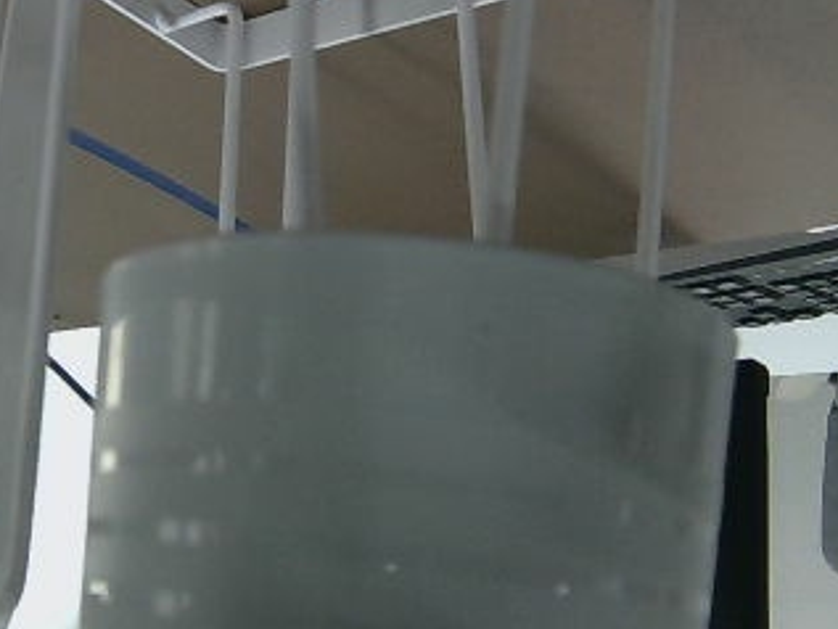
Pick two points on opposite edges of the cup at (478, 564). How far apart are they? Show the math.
Actual size ≈ 6.2 cm
Edges: (88, 541), (711, 578)
Size in pixels = sqrt((711 - 88)^2 + (578 - 541)^2) = 624 px
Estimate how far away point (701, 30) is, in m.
0.313
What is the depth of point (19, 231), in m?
0.216
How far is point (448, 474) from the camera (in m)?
0.107
